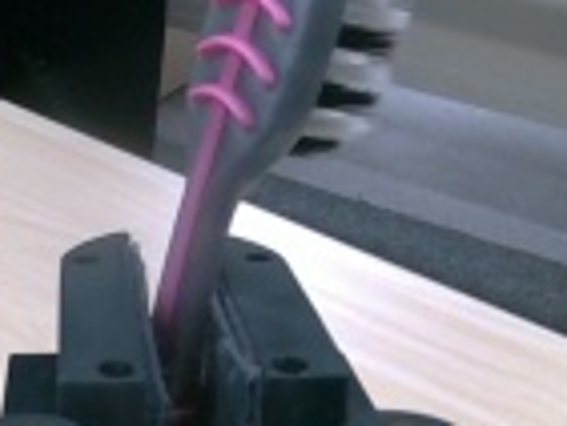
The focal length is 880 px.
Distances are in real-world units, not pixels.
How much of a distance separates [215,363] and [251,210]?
499mm

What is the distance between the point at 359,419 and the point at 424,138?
1.852m

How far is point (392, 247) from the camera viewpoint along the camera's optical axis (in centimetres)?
175.6

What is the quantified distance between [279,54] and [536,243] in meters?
1.736

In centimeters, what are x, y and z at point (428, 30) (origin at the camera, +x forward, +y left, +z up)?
(160.3, -23.6, 31.2)

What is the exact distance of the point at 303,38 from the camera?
0.083 metres

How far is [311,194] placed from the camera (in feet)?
6.217

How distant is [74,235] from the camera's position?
0.551 meters

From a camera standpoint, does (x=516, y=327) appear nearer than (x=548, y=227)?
Yes

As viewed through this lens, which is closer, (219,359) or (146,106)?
(219,359)

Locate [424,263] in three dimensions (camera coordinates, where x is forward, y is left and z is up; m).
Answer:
(1.719, -0.250, -0.095)

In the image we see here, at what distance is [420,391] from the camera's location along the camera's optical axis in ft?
1.503

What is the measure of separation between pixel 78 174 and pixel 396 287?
9.24 inches

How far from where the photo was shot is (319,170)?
1.985 meters

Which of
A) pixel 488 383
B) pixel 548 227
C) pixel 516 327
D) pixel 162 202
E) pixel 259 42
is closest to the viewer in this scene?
pixel 259 42

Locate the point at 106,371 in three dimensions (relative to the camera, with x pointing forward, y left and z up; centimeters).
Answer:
(7.9, 1.6, -1.5)

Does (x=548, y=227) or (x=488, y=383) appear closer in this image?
(x=488, y=383)

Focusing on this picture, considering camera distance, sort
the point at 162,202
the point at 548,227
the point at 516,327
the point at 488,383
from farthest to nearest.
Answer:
1. the point at 548,227
2. the point at 162,202
3. the point at 516,327
4. the point at 488,383

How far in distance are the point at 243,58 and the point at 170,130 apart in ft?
6.536

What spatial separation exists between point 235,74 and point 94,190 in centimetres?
52.5

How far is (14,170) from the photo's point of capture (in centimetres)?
61.2

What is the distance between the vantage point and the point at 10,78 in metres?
1.693

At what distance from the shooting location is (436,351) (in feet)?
1.588
